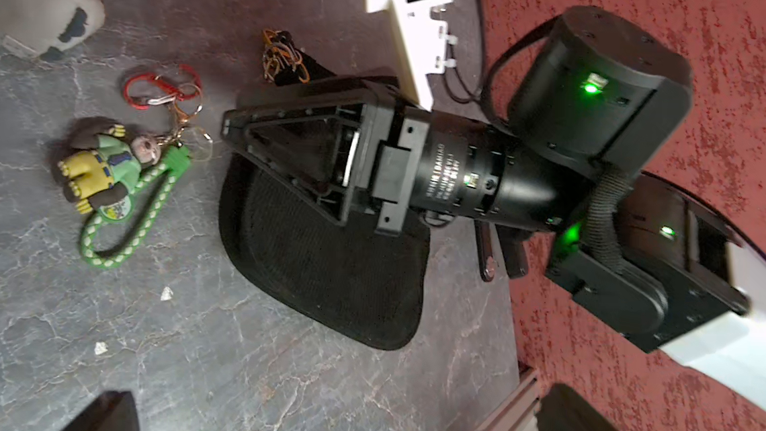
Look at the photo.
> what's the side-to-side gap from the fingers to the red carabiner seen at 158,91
12 cm to the left or so.
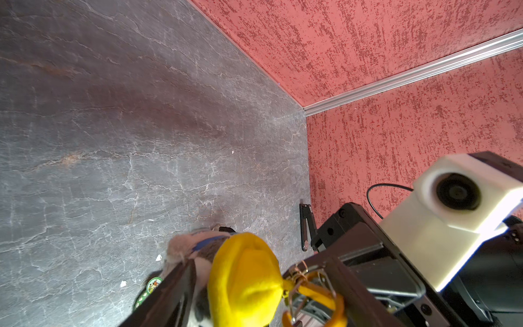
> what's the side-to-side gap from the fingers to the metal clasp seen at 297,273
2 cm to the right or so.
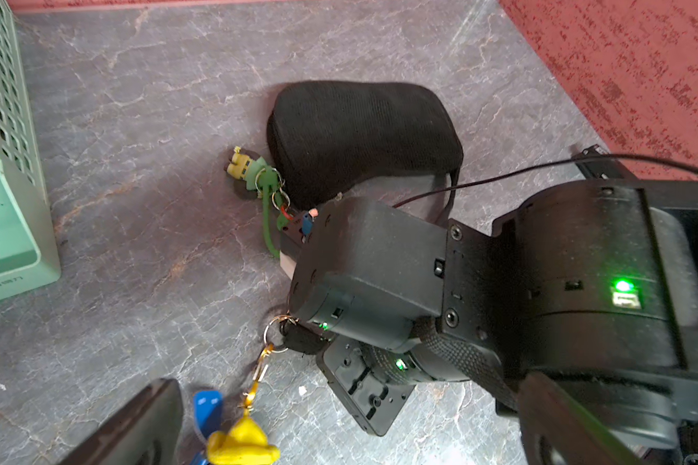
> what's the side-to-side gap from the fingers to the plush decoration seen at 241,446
8 cm to the left or so.
